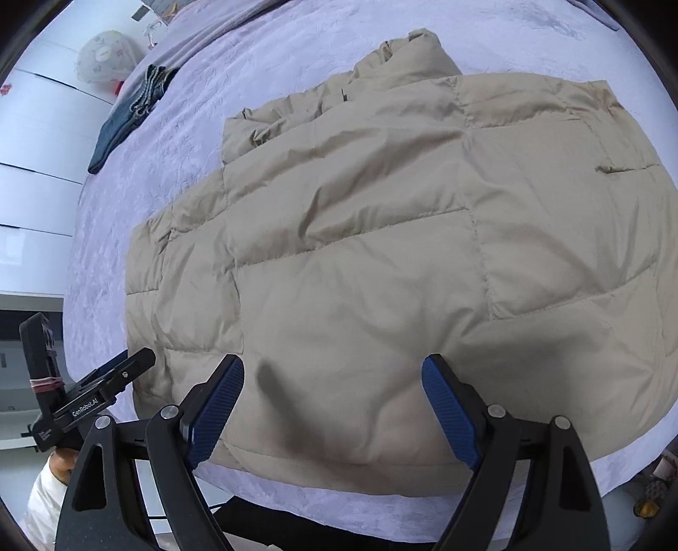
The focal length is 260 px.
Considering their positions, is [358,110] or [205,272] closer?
[358,110]

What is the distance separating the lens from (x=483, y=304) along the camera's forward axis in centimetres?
10.3

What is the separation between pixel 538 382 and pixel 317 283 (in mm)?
126

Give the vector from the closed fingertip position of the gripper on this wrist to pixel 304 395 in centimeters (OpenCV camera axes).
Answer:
(-1.7, 2.2, 0.7)

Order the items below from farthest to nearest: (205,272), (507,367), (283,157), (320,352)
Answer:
(205,272) → (283,157) → (320,352) → (507,367)

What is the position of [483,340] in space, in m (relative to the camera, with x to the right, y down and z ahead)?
(0.068, 0.023, 0.101)

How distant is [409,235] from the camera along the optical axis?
123 mm

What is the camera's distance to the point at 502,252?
0.333 ft

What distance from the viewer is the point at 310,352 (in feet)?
0.45

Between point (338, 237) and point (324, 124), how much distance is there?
0.08 m

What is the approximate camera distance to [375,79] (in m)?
0.15

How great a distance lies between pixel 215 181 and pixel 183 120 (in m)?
0.30

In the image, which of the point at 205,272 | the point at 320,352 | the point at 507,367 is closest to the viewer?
the point at 507,367

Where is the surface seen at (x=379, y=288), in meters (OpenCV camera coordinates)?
(0.023, -0.001, 0.124)

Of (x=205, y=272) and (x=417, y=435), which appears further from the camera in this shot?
(x=205, y=272)

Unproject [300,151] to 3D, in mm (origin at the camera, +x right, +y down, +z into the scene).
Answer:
(-21, -87, 149)

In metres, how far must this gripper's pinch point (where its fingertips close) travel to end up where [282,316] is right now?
0.04

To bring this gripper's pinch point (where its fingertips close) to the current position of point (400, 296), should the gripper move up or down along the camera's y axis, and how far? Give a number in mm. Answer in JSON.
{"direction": "up", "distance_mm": 33}

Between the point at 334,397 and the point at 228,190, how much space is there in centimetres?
16.9

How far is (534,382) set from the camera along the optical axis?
0.09 meters

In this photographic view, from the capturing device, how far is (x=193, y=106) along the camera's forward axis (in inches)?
13.10

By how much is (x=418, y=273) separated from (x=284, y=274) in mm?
78

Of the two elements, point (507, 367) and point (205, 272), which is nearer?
point (507, 367)

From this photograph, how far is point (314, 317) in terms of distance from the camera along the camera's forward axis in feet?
0.45

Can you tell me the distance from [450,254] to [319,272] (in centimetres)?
7.0

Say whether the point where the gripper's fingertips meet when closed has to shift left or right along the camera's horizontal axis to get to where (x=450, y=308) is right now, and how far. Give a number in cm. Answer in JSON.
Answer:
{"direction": "right", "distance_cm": 5.2}

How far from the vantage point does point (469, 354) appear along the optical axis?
10.4 cm
